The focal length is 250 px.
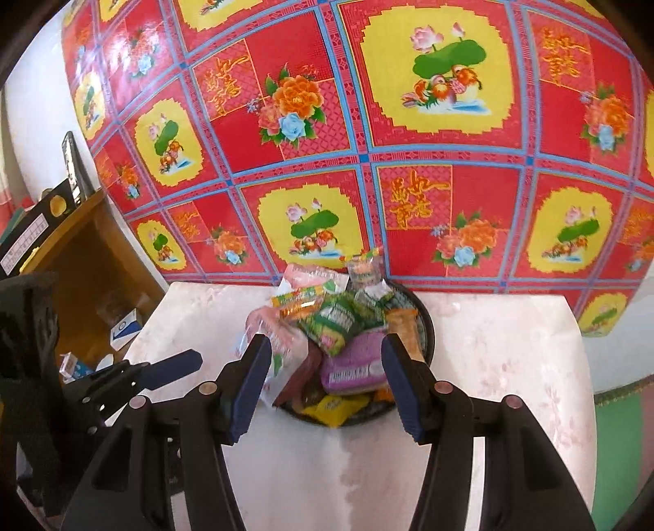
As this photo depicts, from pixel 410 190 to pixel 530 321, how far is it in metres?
0.186

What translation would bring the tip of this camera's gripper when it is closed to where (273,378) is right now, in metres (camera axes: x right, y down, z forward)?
(-0.044, 0.046, 0.053)

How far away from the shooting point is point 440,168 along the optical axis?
0.181m

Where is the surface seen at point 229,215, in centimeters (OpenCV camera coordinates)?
(-11.9, -7.1, 28.3)

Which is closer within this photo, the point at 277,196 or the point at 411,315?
the point at 411,315

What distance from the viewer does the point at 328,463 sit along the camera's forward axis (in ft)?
0.531

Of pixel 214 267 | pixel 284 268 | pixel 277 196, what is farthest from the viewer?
pixel 214 267

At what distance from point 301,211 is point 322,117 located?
4.04 inches

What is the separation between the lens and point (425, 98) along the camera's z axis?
0.473 ft

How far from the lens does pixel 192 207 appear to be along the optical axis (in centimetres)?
28.8

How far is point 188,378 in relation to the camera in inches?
9.90

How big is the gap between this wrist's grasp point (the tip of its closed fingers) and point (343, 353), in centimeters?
7.1

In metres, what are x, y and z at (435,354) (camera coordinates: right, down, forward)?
(0.100, 0.076, 0.211)

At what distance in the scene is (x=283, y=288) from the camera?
263mm

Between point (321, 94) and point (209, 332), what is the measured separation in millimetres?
302

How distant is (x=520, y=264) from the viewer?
0.214 metres

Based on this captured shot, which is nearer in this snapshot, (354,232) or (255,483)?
(255,483)

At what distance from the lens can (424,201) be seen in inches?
8.20

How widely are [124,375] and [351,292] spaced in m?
0.221

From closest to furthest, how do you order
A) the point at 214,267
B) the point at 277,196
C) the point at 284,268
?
the point at 277,196 < the point at 284,268 < the point at 214,267

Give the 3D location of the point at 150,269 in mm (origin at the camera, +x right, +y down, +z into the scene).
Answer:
(-387, -9, 449)

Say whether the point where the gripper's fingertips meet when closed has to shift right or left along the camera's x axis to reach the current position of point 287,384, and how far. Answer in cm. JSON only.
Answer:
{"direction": "left", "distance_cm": 3.3}

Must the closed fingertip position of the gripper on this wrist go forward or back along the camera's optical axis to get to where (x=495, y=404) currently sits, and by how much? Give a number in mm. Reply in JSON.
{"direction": "back", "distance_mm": 65}

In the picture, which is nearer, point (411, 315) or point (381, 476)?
point (381, 476)

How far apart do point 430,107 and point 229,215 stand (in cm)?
24.4

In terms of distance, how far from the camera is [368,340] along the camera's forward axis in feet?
0.630

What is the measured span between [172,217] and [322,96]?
0.276 meters
